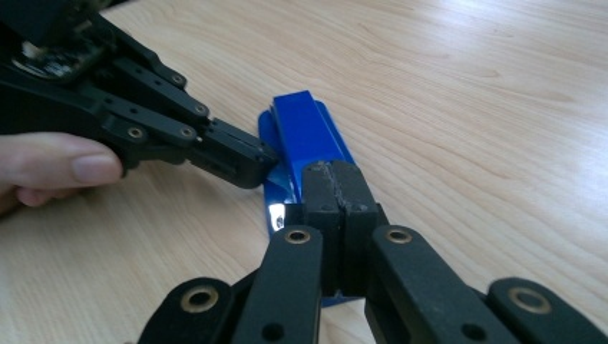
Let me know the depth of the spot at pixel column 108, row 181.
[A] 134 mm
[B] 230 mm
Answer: A
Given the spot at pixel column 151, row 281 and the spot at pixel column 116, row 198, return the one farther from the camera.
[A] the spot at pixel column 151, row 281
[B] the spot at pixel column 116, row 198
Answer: B
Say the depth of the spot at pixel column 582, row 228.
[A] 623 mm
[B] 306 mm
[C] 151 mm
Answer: C
